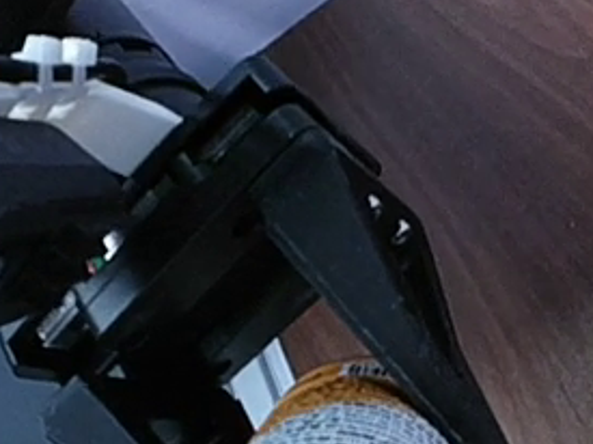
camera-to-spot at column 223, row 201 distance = 0.154m
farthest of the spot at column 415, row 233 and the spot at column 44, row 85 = The spot at column 415, row 233
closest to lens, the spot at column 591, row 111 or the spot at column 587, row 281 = The spot at column 587, row 281
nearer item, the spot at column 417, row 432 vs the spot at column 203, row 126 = The spot at column 417, row 432
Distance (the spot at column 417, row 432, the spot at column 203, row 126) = 0.082m
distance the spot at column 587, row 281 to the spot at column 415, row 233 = 0.231m
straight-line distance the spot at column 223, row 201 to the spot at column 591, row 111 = 0.350m
